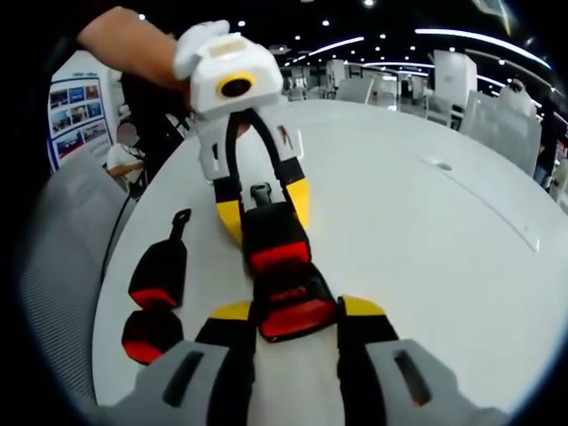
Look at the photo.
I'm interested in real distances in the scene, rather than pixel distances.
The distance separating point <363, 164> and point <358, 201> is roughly 118 millimetres.
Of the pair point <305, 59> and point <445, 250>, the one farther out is point <305, 59>.
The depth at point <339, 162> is 321 millimetres.
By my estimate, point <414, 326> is 99 millimetres from the camera.
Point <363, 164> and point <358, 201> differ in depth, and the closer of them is point <358, 201>.
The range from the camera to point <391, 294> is 125 millimetres.
